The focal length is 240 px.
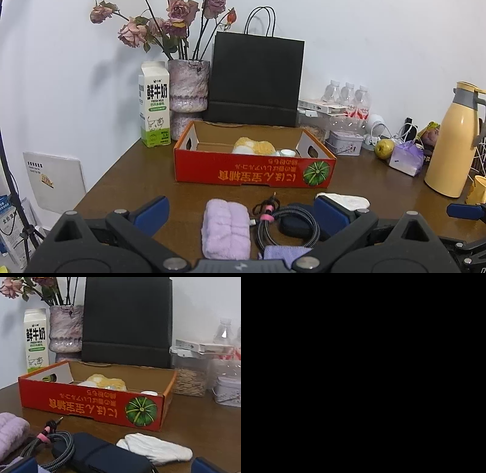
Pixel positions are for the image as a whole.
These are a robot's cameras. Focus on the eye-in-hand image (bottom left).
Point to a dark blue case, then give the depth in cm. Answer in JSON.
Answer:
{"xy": [108, 461], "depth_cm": 28.2}

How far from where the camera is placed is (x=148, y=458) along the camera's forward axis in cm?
31.0

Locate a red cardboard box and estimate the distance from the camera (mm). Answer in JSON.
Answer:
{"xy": [92, 406], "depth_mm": 451}

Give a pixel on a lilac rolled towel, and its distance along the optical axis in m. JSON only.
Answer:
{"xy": [0, 437], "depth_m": 0.307}

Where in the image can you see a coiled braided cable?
(51, 447)

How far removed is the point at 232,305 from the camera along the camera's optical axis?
0.633m

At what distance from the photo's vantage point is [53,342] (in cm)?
70.8

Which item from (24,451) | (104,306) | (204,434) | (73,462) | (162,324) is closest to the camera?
(73,462)

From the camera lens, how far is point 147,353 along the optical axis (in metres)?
0.633

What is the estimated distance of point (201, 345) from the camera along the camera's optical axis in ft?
1.791

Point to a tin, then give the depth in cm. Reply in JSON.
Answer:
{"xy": [234, 391], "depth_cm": 55.5}

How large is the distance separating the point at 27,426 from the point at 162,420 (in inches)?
9.54

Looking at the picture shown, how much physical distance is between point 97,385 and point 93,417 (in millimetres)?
100

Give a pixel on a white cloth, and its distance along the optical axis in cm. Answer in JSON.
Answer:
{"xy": [154, 447], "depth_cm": 33.8}

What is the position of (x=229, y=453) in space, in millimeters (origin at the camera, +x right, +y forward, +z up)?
(184, 347, -126)

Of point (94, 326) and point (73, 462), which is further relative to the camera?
point (94, 326)

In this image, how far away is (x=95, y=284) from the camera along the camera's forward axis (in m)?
0.649

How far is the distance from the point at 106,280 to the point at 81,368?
27.0 centimetres

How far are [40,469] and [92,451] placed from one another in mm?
75

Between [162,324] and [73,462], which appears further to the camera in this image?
[162,324]

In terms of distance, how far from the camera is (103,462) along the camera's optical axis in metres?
0.280

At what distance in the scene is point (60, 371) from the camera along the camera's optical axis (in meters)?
0.661

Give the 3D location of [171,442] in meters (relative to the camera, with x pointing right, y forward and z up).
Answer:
(0.088, 0.387, -0.114)
